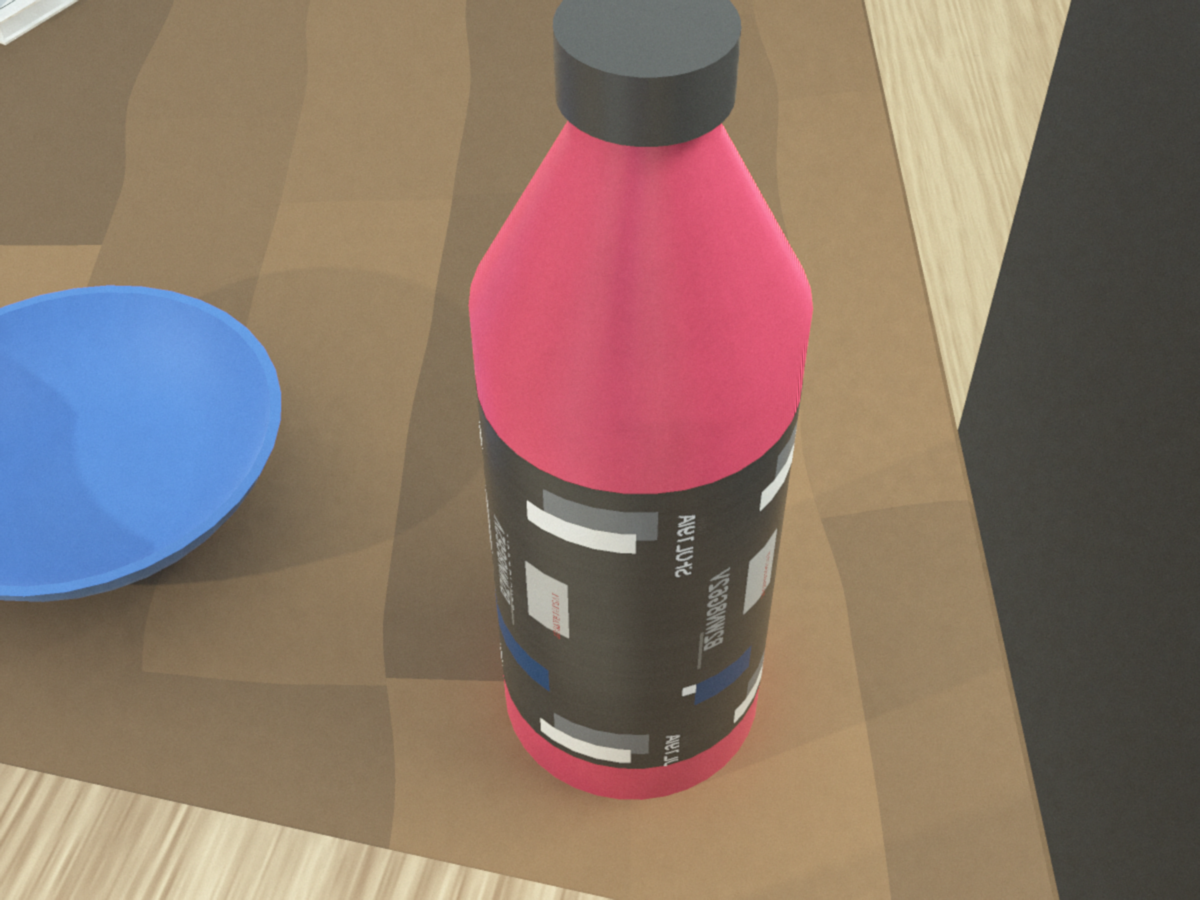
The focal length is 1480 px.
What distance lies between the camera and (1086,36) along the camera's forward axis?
3.414ft

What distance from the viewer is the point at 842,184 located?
51.5 cm

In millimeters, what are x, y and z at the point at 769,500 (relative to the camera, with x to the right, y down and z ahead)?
(34, 10, 293)

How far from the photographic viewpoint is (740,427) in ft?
0.872

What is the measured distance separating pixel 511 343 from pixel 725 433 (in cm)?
4.1

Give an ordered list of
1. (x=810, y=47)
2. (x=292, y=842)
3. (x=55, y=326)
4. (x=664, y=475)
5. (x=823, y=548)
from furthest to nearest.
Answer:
1. (x=810, y=47)
2. (x=55, y=326)
3. (x=823, y=548)
4. (x=292, y=842)
5. (x=664, y=475)

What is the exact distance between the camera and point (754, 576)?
0.309 metres

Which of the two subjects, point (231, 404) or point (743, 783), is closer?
point (743, 783)

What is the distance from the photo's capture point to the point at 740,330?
0.842ft

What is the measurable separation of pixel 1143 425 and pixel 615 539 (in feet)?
2.408

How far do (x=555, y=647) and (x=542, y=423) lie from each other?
71 mm

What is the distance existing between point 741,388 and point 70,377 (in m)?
0.257

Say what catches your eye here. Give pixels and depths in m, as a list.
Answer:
- bowl (123,435): 0.432 m

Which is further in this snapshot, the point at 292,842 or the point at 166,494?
the point at 166,494

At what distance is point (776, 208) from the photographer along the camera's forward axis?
0.507m

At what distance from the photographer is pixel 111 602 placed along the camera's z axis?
1.304 feet

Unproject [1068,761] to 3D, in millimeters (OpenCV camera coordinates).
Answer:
(344, 229, 1084)

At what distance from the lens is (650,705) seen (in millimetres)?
326
